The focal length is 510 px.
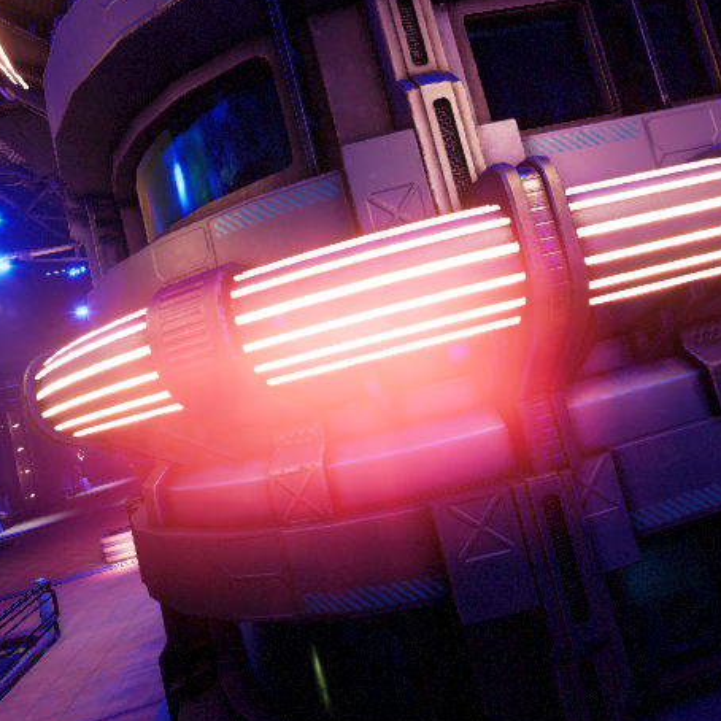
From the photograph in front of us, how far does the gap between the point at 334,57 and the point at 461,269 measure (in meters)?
2.36

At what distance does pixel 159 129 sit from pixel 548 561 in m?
5.00

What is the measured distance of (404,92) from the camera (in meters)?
3.38

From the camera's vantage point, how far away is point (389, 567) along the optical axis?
3.49 metres

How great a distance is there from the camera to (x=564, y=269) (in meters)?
2.78

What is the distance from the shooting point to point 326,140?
4.05 metres

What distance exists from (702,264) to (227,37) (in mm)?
3960

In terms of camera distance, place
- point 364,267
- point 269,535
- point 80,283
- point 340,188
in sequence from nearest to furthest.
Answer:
point 364,267 → point 340,188 → point 269,535 → point 80,283

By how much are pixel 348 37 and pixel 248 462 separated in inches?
138

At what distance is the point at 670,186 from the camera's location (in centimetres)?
292

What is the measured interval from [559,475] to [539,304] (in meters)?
1.22

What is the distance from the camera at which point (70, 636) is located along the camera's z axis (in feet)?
36.7

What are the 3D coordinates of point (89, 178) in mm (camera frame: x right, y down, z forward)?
(-3225, -2177, 5919)

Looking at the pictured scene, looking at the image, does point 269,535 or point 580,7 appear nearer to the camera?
point 269,535

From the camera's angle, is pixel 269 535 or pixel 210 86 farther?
pixel 210 86

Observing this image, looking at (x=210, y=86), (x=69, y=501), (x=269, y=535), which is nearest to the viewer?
(x=269, y=535)

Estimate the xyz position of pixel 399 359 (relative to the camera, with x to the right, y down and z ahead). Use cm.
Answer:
(24, -1, 315)

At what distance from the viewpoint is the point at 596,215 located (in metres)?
2.86

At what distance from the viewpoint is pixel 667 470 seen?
373 cm

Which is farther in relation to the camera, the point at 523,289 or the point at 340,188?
the point at 340,188

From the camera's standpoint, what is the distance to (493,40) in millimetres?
4527

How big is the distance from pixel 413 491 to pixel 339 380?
973mm

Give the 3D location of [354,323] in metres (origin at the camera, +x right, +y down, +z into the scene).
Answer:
(-0.03, -0.21, 2.82)
